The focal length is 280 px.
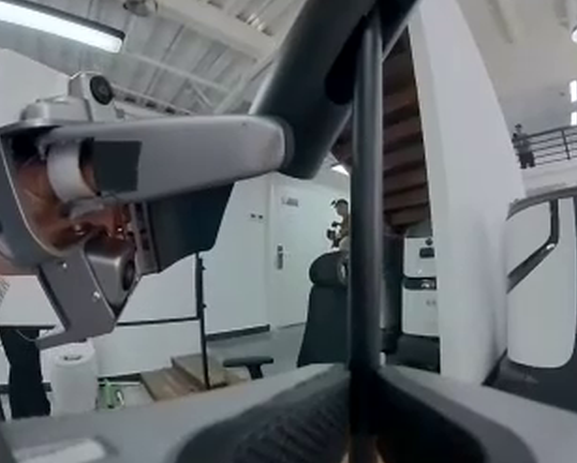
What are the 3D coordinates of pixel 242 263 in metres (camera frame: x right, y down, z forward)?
(-0.579, 0.396, 3.624)

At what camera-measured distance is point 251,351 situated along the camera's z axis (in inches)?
126.74

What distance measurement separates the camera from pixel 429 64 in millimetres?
1150

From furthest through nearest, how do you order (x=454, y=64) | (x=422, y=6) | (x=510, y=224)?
1. (x=454, y=64)
2. (x=422, y=6)
3. (x=510, y=224)

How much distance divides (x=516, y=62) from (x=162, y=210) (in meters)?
6.534

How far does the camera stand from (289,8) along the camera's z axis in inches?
67.63

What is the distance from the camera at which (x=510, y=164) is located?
2409 mm

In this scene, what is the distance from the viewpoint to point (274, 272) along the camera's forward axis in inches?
151.90

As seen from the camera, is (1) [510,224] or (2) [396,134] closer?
(1) [510,224]

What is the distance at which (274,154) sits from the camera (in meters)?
0.117

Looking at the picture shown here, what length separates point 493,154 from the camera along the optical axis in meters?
1.825

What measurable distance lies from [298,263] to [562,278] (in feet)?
11.283

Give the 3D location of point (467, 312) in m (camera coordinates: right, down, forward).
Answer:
(0.795, 0.380, 1.086)

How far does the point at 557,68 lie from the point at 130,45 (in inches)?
268.12

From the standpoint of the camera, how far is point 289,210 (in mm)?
4075

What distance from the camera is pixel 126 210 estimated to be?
18.1 cm

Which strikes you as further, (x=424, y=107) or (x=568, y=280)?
(x=424, y=107)

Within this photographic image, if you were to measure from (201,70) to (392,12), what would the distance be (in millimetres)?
2798

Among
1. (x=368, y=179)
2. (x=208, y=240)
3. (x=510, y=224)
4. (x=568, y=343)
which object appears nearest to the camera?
(x=368, y=179)

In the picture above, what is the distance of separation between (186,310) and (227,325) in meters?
0.518

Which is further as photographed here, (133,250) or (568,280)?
(568,280)

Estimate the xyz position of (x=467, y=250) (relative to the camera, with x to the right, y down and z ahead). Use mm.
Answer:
(832, 93, 1148)

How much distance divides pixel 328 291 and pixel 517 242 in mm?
912
